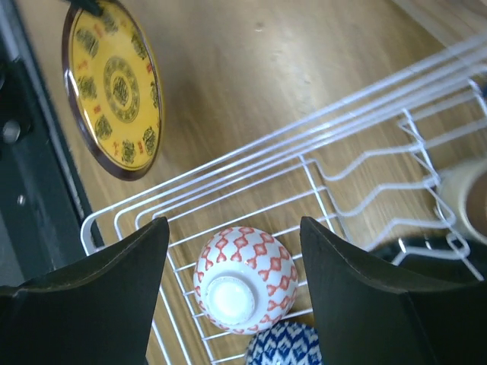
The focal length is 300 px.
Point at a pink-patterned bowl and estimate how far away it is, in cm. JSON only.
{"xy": [246, 274], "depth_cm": 28.1}
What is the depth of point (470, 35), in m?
0.26
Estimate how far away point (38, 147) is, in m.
0.43
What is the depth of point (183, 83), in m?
0.37
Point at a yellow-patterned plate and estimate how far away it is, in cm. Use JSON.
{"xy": [110, 70], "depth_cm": 26.4}
